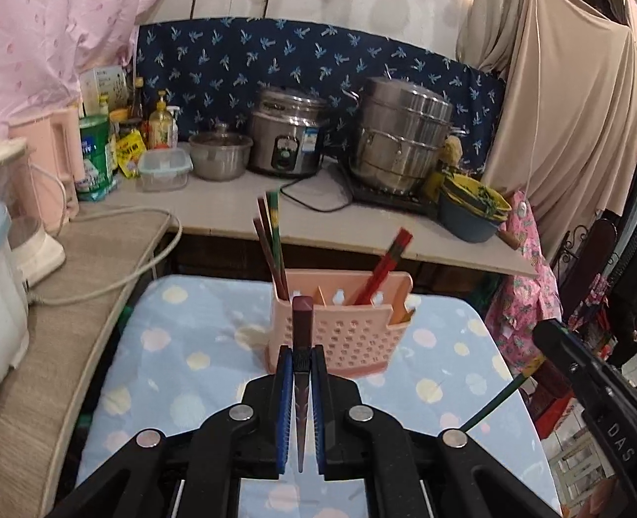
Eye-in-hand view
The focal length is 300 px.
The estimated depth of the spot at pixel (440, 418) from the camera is 381 millimeters.
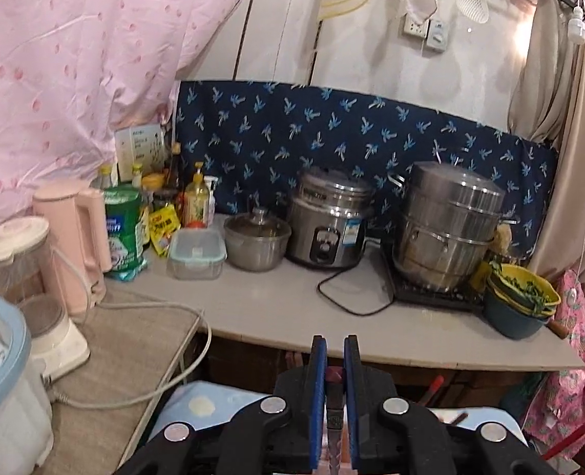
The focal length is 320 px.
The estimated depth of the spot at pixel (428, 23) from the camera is 890 millimeters.
